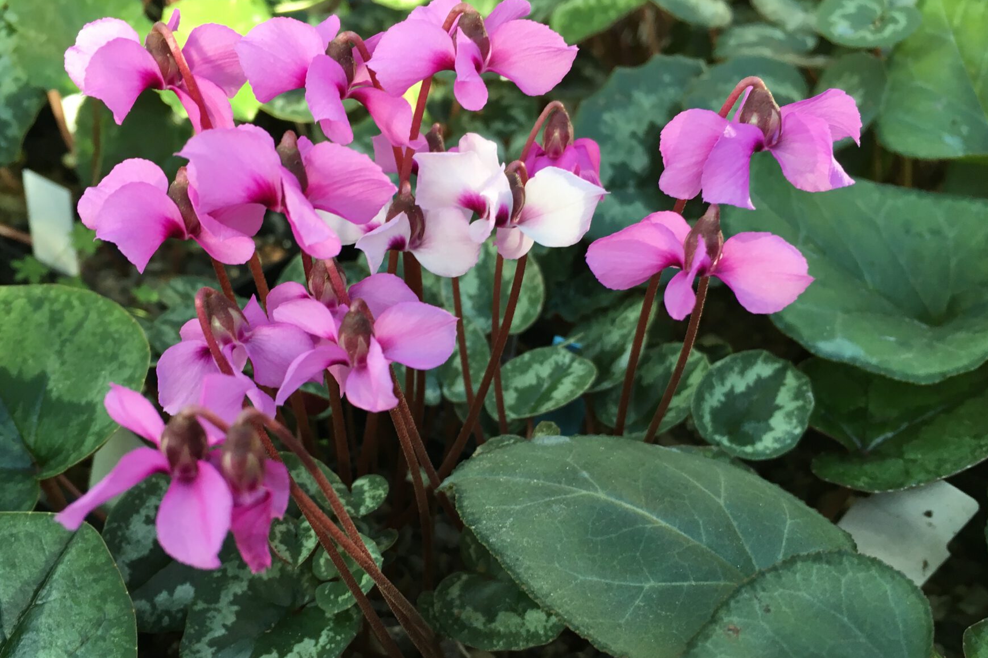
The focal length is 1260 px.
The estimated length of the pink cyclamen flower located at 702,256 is one inch.
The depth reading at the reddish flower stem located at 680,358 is seven inches.
